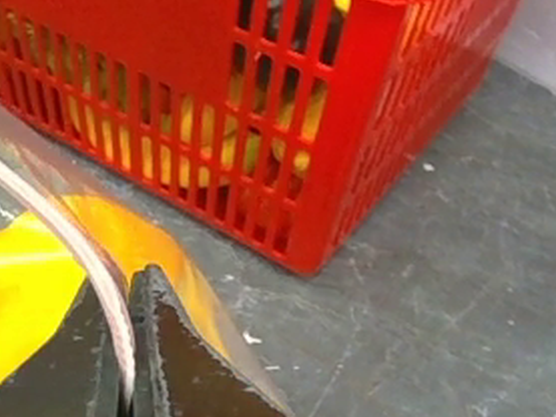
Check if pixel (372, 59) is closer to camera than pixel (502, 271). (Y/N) Y
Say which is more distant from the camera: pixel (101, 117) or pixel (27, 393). pixel (101, 117)
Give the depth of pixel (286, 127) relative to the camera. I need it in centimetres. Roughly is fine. 45
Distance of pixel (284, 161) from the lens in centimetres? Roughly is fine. 46
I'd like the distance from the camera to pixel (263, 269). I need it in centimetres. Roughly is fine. 54
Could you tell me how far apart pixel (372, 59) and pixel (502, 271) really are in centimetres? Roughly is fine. 22
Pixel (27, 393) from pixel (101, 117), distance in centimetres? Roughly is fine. 46
